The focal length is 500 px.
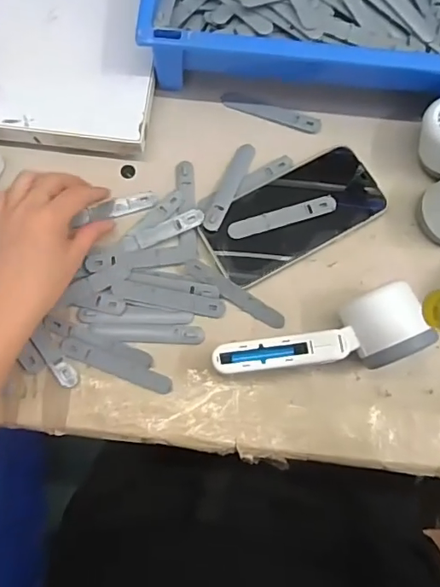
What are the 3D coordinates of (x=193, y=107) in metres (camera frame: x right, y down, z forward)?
(-0.027, -0.180, 0.464)

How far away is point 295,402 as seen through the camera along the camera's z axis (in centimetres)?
42.1

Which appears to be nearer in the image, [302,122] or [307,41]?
[307,41]

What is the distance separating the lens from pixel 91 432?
15.93 inches

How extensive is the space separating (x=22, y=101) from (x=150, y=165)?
12.5cm

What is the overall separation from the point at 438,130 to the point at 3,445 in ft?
2.362

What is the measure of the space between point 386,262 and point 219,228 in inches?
5.93

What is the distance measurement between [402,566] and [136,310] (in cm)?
35.0

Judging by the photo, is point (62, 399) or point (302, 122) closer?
point (62, 399)

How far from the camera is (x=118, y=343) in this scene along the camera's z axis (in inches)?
16.38

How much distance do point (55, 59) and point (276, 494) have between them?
460mm

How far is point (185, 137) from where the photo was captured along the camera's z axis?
1.512 ft

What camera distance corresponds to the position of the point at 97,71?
1.422ft

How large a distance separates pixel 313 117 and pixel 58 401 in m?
0.341

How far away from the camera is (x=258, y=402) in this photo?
16.47 inches

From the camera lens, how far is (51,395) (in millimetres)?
409

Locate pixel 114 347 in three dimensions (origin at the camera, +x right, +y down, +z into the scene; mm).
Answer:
(-89, 42, 415)

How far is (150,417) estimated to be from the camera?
0.410 meters

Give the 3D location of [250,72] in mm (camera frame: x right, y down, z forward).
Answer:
(27, -209, 456)

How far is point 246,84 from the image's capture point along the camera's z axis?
0.466 meters
